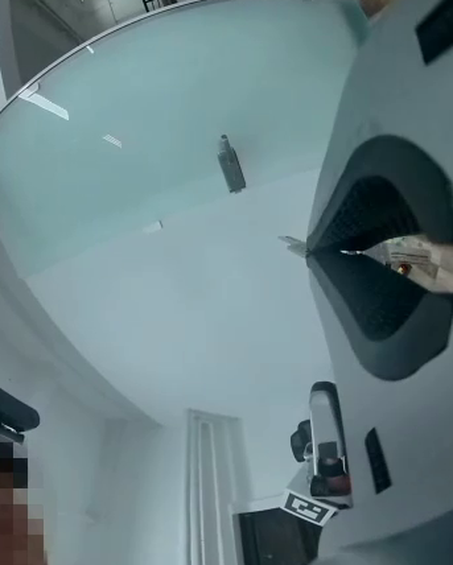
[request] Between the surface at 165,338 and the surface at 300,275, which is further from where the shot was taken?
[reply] surface at 165,338
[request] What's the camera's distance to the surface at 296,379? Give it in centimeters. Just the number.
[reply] 165
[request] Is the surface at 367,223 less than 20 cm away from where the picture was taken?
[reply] yep
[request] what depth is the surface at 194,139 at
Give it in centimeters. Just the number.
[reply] 67
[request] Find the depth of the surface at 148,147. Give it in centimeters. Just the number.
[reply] 67
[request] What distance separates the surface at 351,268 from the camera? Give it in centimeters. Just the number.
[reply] 9
